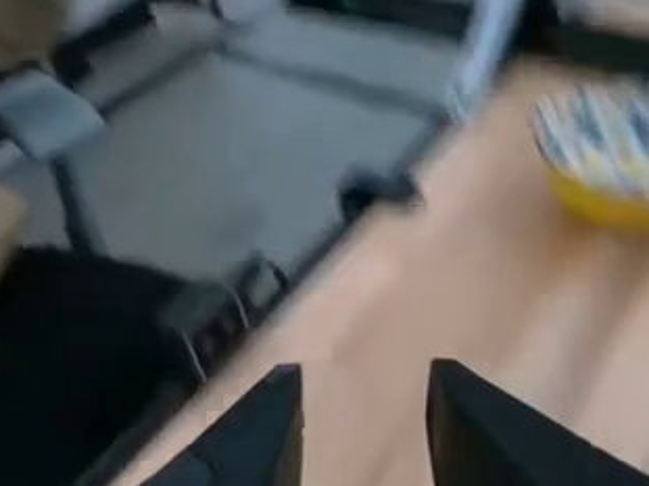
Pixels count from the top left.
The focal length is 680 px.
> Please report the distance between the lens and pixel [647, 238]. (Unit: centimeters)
47.2
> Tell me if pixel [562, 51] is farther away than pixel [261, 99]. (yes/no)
No
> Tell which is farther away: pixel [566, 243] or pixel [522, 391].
pixel [566, 243]
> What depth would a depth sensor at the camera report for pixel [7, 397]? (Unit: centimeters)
60.5
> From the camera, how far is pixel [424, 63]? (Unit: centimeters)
249.9
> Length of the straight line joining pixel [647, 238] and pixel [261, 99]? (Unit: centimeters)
206.6
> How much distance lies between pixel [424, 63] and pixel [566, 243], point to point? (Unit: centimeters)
213.2
